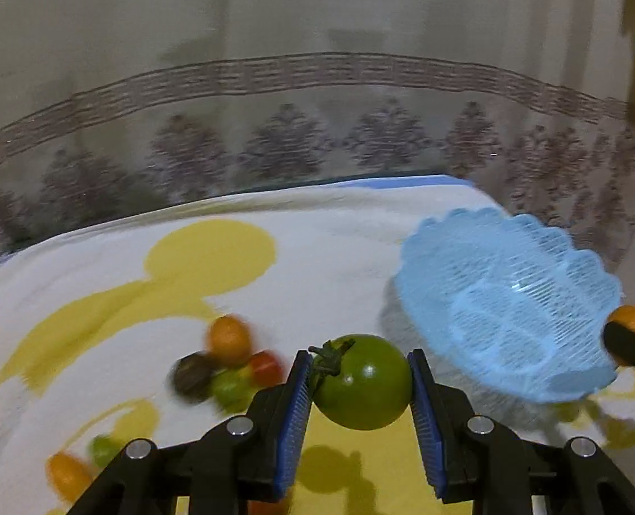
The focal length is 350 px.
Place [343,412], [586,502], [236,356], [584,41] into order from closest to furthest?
[586,502]
[343,412]
[236,356]
[584,41]

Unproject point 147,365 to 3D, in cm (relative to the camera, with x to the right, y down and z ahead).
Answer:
(-14.5, 8.7, 25.7)

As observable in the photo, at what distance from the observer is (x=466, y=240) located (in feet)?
1.047

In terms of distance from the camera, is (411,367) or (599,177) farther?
(599,177)

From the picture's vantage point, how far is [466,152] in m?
0.547

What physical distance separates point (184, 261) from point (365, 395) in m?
0.310

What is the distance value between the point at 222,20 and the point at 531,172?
19.70 inches

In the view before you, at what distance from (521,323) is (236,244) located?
0.304 m

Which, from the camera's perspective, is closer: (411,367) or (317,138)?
(411,367)

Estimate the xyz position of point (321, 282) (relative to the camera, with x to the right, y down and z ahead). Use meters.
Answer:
(0.003, 0.024, 0.327)

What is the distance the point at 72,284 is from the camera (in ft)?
1.050

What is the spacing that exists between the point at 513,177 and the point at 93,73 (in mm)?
633

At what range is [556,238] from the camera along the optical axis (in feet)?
0.953

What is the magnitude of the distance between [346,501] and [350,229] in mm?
279

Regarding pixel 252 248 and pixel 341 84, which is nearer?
pixel 252 248

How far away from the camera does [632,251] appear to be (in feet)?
2.226

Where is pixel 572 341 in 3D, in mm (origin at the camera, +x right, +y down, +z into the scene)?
(224, 74, 239)

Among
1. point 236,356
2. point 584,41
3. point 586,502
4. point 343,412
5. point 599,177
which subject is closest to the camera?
point 586,502

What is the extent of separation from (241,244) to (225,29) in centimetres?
27.2

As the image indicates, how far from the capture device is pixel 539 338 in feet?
0.835

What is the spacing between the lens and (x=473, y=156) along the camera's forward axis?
1.817 feet

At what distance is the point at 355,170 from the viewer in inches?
21.29

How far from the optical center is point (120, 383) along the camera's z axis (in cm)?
24.1
